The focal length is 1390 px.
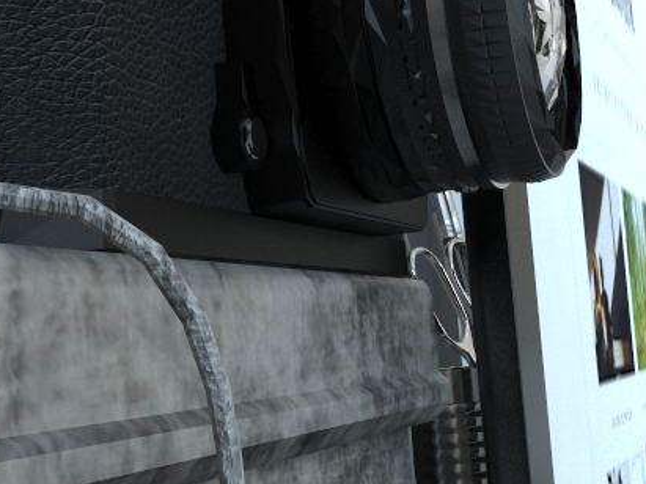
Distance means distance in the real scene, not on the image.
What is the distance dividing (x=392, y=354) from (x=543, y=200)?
0.32 ft

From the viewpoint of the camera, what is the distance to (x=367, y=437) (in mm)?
205

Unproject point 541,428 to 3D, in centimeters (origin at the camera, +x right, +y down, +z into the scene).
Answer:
(4, 4, 26)

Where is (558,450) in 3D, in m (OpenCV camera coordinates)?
(0.05, 0.04, 0.29)

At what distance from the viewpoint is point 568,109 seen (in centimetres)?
21

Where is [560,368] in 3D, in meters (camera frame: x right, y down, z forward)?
(0.05, 0.03, 0.30)

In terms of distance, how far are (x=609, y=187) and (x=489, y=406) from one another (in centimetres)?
16

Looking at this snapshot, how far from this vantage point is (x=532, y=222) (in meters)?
0.29

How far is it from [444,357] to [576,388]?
1379mm

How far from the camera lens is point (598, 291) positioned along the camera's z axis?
0.36m

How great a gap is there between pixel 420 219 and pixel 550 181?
0.31 ft

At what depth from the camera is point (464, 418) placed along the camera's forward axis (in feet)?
2.42

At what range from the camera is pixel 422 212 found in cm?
23

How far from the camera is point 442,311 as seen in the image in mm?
1693

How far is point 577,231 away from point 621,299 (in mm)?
70

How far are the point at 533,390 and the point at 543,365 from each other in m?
0.01

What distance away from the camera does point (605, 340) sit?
368 millimetres

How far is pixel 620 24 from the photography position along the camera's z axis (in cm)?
47
